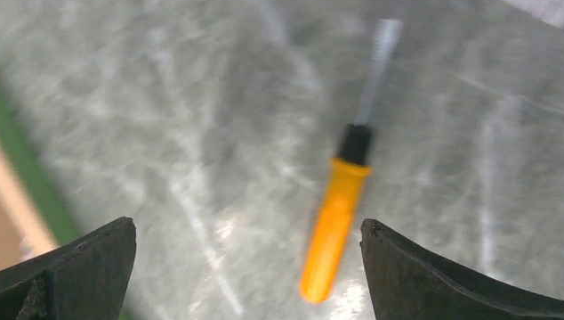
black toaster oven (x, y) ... Not in the image
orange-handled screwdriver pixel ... (334, 224)
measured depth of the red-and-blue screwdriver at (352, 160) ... Red-and-blue screwdriver not found
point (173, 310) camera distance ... 214 millimetres
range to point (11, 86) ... 198 millimetres
